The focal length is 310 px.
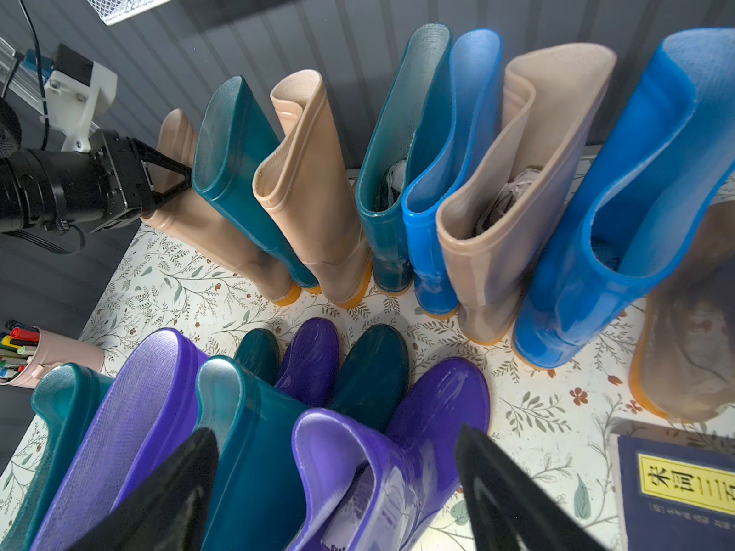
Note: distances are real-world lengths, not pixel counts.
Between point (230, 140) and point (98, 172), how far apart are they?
0.115 m

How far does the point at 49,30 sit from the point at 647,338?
0.950 metres

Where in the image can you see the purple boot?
(367, 477)

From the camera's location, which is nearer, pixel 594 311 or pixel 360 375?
pixel 594 311

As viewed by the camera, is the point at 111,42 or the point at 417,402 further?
the point at 111,42

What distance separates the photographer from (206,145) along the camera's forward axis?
298mm

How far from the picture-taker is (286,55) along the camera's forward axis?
459mm

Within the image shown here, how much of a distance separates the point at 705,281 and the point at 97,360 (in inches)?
34.53

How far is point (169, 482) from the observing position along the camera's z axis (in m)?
0.069

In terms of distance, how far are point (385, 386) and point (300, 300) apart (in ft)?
0.702

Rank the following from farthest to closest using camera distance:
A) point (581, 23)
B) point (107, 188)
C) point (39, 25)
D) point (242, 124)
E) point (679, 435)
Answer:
point (39, 25) > point (581, 23) > point (679, 435) > point (242, 124) > point (107, 188)

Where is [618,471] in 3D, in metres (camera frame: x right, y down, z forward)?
(0.235, 0.173, 0.318)

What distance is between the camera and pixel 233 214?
30.0 centimetres

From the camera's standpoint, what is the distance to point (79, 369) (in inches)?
8.34

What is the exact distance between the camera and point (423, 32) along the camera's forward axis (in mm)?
258

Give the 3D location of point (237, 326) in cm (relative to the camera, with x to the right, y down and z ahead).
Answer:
(-22.9, 8.3, 52.1)

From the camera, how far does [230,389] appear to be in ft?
0.545

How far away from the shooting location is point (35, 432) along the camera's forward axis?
1.776 feet
